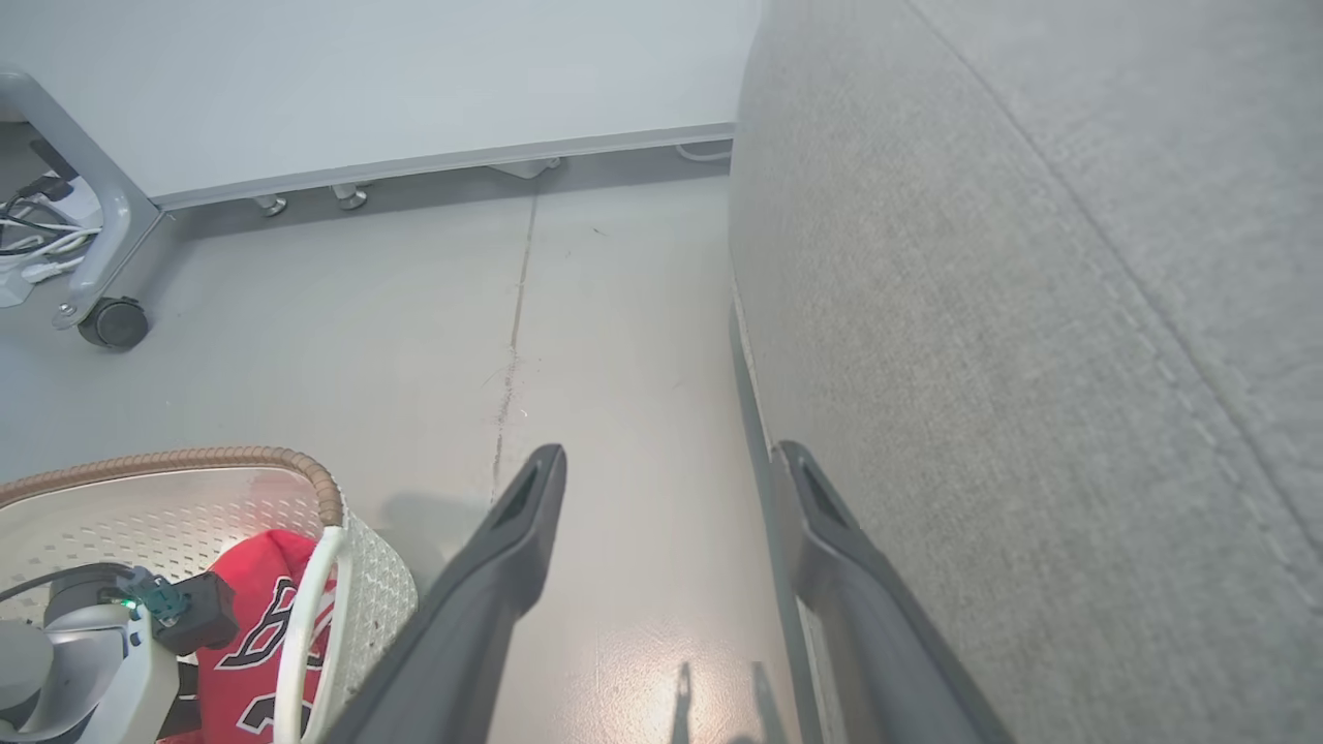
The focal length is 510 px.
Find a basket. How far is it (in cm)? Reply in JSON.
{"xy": [206, 461], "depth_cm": 29.5}
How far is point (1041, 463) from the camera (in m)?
0.102
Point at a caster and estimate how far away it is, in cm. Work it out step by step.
Location: (112, 322)
Edges: (96, 345), (138, 303)
Size in the image = sqrt((138 - 96)^2 + (345 - 303)^2) = 59 px
True size ≈ 6.0 cm
Distance from the camera = focal length * true size / size in the image = 510 * 6.0 / 59 = 51.9 cm
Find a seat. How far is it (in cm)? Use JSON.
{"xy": [1035, 310], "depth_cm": 11.0}
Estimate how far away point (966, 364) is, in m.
0.123
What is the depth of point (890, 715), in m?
0.056
